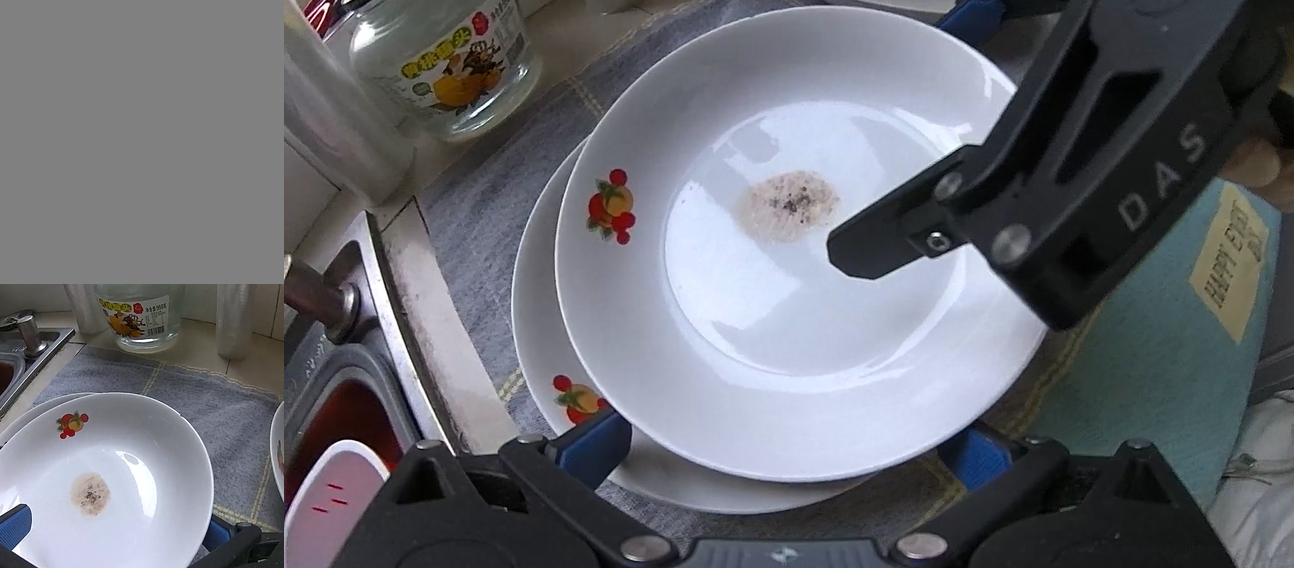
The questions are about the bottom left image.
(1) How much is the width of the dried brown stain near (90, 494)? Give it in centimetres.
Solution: 2.7 cm
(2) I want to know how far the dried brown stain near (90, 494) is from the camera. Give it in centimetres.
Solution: 17.1 cm
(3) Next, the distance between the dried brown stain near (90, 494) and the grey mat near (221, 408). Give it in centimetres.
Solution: 15.3 cm
